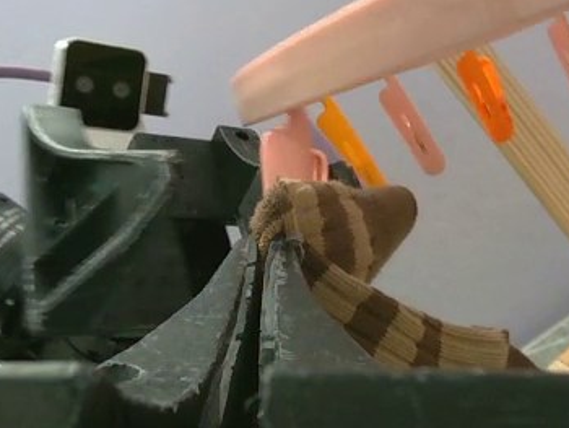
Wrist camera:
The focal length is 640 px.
In terms of distance to the camera, which is greater: the point at (493, 319) or the point at (143, 191)? the point at (493, 319)
how far away is the point at (69, 199) from the point at (78, 223) 1.6 cm
Can you tell me which is farther away, the point at (179, 264) or the point at (200, 85)? the point at (200, 85)
What's the as-the-crow-flies distance from the point at (143, 191) to the point at (200, 85)? 53.2 cm
